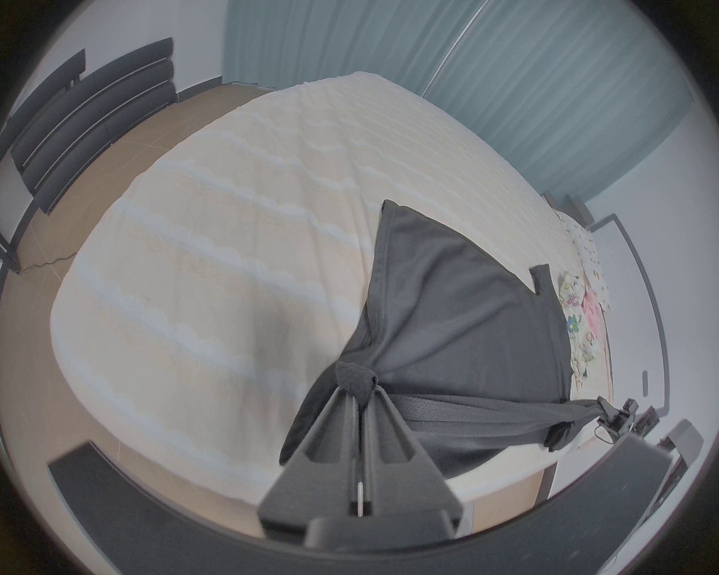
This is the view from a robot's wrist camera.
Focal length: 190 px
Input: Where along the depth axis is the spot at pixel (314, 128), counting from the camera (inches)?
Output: 10.7
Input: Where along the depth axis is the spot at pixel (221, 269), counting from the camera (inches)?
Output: 5.8
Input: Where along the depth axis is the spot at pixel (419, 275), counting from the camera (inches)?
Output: 8.4
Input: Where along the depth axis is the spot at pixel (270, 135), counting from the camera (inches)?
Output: 9.1
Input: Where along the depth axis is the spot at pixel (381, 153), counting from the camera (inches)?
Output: 12.2
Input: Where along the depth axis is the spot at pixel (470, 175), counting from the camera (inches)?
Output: 17.2
